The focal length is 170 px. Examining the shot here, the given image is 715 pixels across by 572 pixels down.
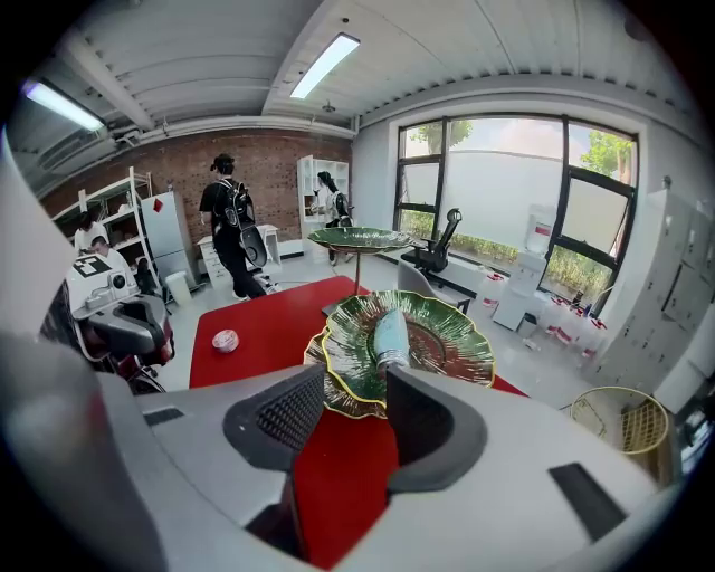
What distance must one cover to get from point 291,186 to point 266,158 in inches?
27.83

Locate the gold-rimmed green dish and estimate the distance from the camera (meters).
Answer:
[453,334], 0.210 meters

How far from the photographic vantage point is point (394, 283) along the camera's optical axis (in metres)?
2.532

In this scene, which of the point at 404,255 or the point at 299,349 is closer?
the point at 299,349

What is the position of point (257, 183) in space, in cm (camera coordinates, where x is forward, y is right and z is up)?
(255.5, -181.5, 188.3)

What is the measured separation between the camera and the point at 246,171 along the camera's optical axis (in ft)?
7.691

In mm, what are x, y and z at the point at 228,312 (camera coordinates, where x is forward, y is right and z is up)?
(512, -453, -90)

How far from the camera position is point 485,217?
6.497 feet

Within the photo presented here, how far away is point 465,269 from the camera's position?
2.164 m

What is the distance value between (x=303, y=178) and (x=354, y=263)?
74.35 inches

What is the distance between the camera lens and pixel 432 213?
104.80 inches

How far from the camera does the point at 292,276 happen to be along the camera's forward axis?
8.714 ft

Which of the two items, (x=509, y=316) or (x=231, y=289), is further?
(x=231, y=289)

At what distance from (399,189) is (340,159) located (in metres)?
1.515

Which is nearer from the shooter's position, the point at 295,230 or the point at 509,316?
the point at 509,316

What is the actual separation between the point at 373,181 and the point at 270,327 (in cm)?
350.0

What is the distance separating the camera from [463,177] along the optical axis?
202.9 cm

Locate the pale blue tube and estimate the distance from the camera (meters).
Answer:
(389, 339), 0.177 meters

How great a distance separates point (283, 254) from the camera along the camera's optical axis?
3369 mm
